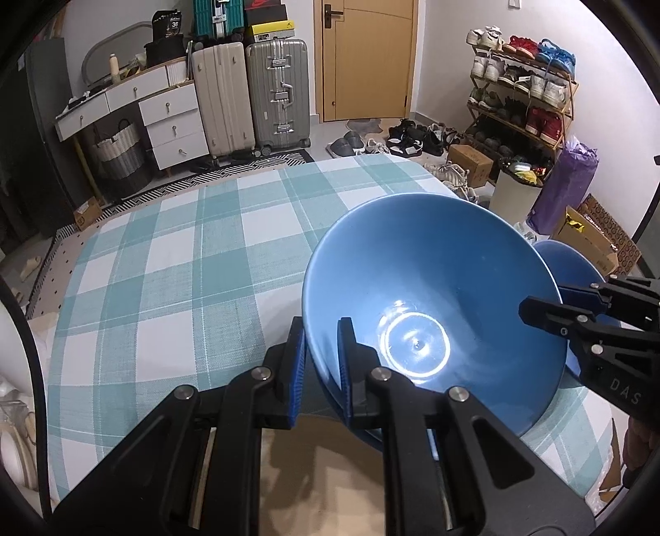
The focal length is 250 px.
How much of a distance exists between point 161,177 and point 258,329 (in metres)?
1.995

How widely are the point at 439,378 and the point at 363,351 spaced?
13.5cm

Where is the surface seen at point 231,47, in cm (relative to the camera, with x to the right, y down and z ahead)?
(-57.7, -132.4, 111.5)

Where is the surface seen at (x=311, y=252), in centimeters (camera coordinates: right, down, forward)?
(-1.6, -0.6, 35.4)

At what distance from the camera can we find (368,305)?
203 millimetres

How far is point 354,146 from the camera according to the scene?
5.843ft

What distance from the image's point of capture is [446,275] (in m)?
0.213

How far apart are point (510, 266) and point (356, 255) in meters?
0.142

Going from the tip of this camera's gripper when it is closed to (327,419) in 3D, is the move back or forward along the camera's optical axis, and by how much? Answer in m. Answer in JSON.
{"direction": "forward", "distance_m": 0.045}

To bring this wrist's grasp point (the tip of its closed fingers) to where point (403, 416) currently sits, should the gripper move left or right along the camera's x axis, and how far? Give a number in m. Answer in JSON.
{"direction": "right", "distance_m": 0.023}

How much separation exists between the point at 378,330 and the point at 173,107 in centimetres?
181.2

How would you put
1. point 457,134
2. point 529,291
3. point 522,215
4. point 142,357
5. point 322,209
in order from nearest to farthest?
1. point 529,291
2. point 142,357
3. point 322,209
4. point 522,215
5. point 457,134

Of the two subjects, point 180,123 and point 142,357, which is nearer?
point 142,357

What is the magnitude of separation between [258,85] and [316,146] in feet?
2.271

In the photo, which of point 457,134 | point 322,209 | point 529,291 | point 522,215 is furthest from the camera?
point 457,134

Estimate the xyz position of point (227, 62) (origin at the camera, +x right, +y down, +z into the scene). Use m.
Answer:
(-0.607, -1.242, 1.181)

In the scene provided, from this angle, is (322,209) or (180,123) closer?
(322,209)

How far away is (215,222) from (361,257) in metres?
0.302

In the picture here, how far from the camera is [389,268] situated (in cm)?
20.9

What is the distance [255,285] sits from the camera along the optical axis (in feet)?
1.035

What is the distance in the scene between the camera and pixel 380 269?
20.5 centimetres

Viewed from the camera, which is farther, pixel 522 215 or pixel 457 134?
pixel 457 134

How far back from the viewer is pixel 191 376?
226mm

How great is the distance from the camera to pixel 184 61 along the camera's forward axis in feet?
3.560

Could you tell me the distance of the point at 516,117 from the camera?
1.180 meters

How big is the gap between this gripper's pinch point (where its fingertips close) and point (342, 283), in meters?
0.053

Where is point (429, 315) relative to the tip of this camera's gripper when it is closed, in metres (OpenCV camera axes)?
(0.098, 0.020, 0.085)
